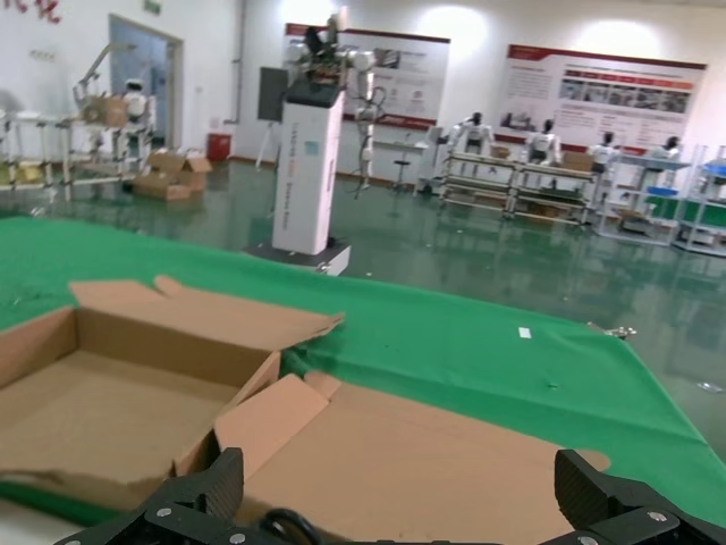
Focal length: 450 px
Please estimate how far the spot at x=364, y=28 lies from the spot at x=219, y=228. Give it in m. A rough figure will do. -> 4.1 meters
does the spot at x=219, y=228 exceed 2.4 meters in distance from the camera -> yes
Quick one: how much further out is the spot at x=656, y=191 than the spot at x=90, y=116, in m? A rough figure will do. -> 1.1 meters
Please give distance of the spot at x=90, y=116 from the spot at x=200, y=106. Give it in m. A rough figure will do. -> 2.3 meters
Find the real distance, not the image one, between the spot at x=2, y=152 and the spot at x=436, y=365. Give it in m. A rough figure will do. -> 4.7 meters
From this vantage point, how far off is the spot at x=436, y=365, in m? A rough figure will do. -> 0.6 meters
